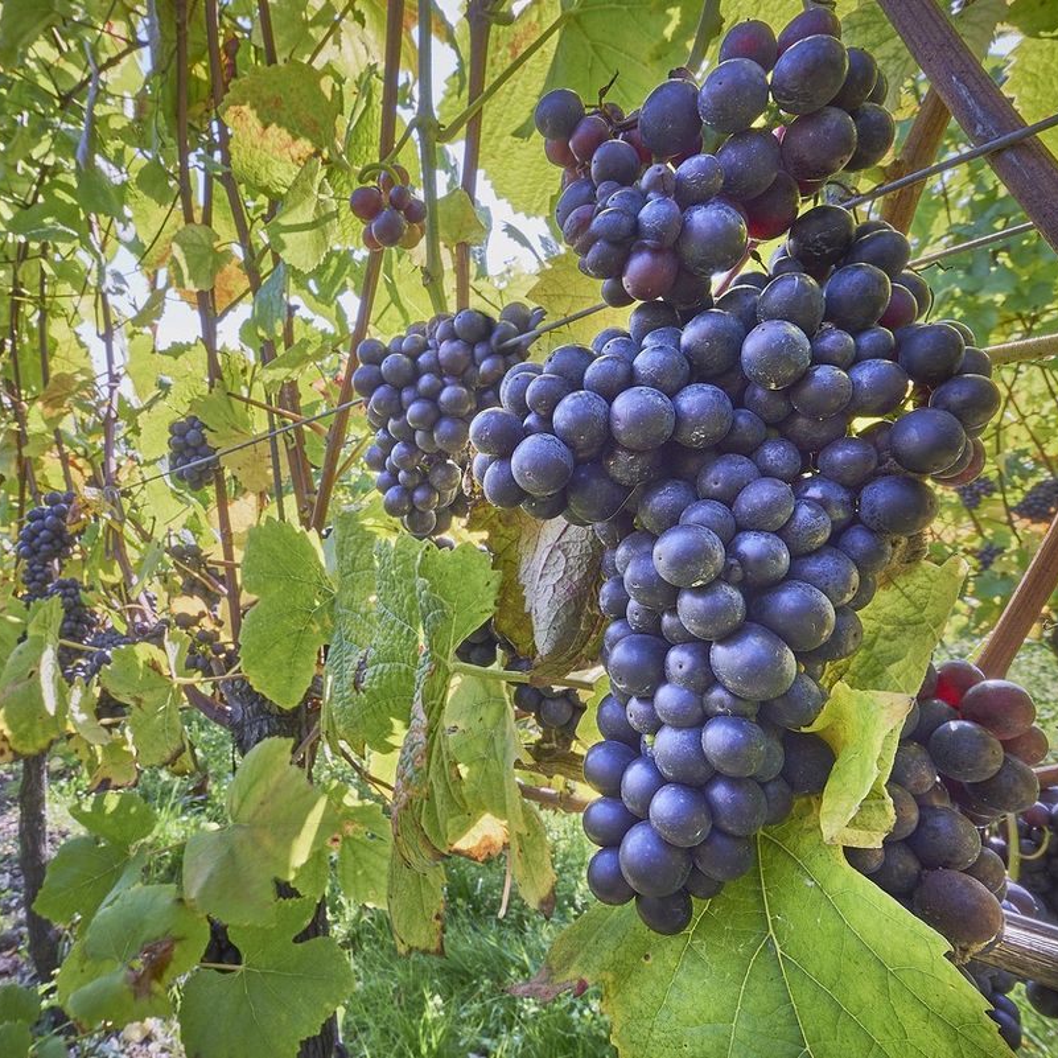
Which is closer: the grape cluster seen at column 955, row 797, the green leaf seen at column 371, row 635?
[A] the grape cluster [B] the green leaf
[A] the grape cluster
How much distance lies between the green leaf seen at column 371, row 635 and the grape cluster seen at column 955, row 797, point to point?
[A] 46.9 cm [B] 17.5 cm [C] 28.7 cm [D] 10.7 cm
[B] 17.5 cm
